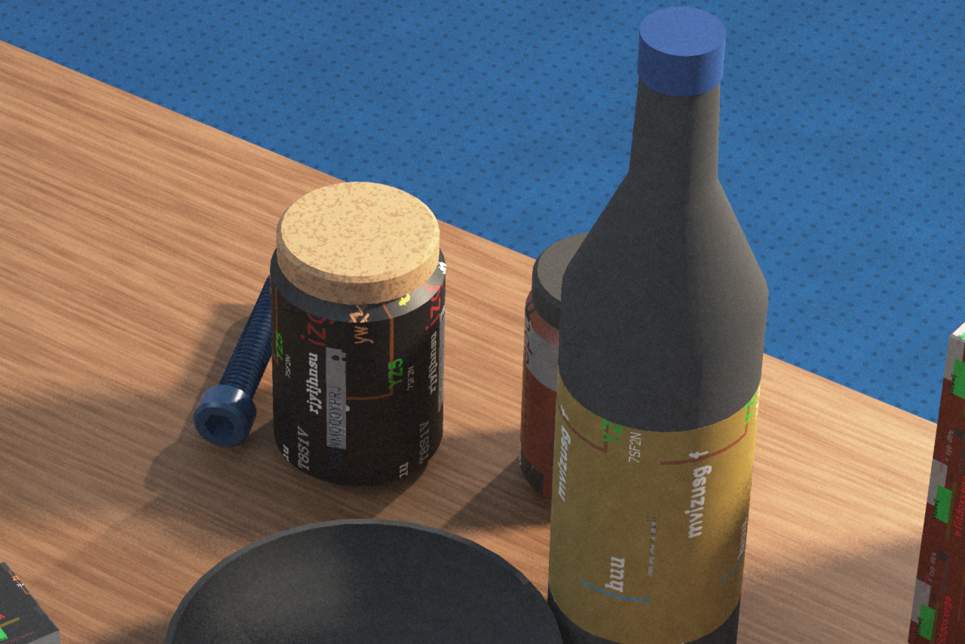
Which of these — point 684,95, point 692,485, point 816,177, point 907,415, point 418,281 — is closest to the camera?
point 684,95

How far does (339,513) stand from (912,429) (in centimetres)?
25.2

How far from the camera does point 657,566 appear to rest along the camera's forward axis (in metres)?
1.33

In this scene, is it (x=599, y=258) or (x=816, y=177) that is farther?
(x=816, y=177)

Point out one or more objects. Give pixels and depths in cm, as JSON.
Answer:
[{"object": "bottle", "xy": [659, 374], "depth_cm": 127.3}]

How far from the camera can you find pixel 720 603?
1.36 meters

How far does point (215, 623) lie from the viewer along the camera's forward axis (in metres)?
1.39

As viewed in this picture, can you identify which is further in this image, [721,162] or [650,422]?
[721,162]

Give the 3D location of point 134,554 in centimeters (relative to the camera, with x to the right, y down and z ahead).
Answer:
(-14.3, 9.5, 145.2)

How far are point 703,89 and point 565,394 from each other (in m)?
0.14

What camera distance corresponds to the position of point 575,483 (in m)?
1.33

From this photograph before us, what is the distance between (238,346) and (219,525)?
9.6 cm

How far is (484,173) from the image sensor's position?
10.445 ft

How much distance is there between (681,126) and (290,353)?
27.5 centimetres

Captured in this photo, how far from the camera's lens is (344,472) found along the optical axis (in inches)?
58.04

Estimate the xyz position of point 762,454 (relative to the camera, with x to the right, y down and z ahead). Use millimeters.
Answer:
(119, 56, 1508)

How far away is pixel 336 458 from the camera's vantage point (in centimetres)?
147.0

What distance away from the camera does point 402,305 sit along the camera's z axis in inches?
56.21
